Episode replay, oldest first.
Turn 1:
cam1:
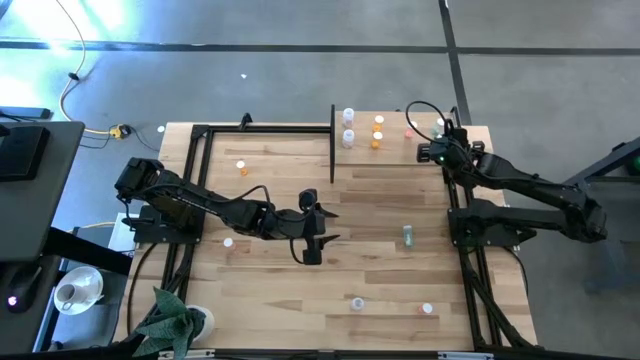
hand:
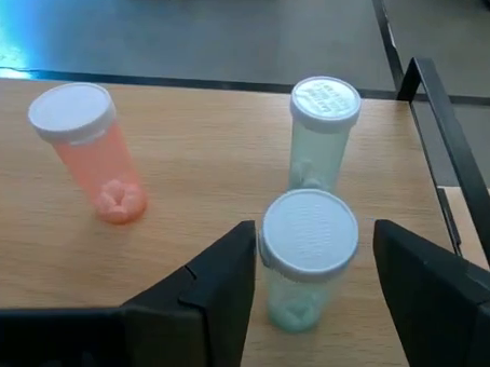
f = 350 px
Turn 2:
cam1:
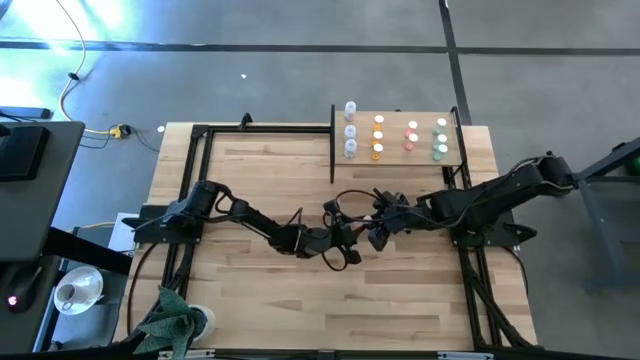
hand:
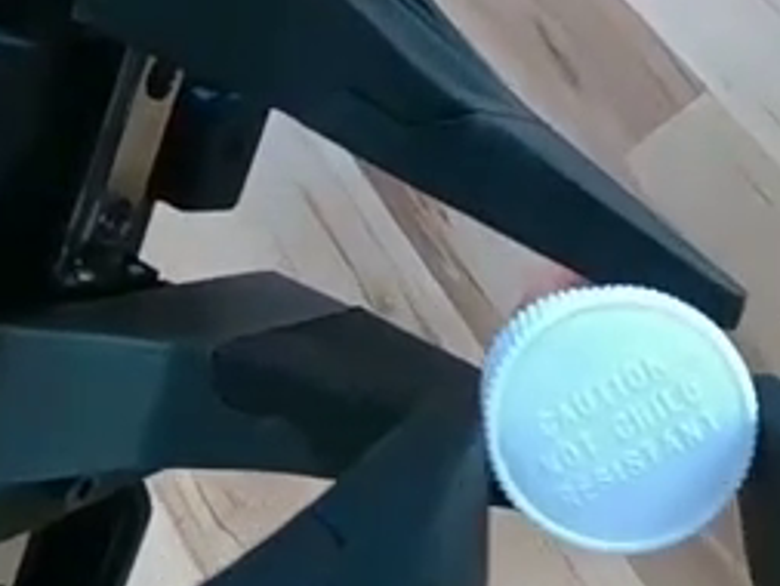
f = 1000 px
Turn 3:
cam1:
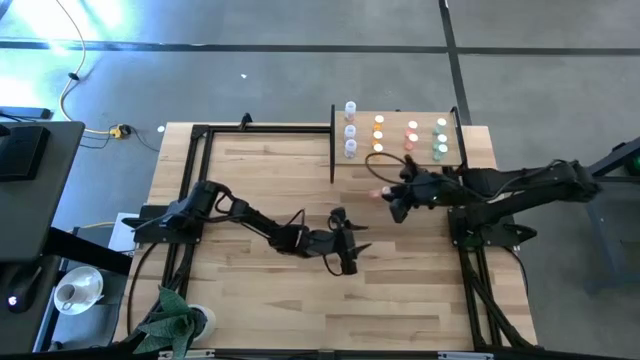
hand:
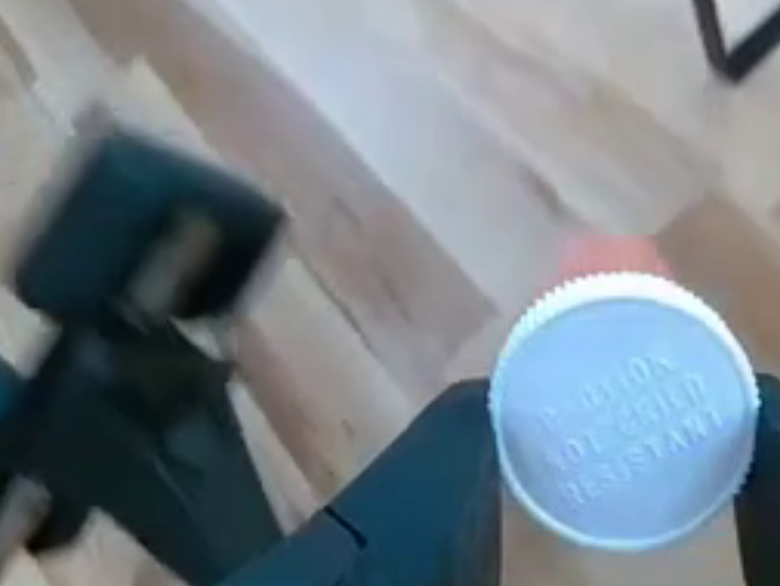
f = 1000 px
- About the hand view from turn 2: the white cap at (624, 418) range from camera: 94 mm.
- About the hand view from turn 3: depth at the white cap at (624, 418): 92 mm.
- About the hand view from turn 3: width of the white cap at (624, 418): 25 mm.
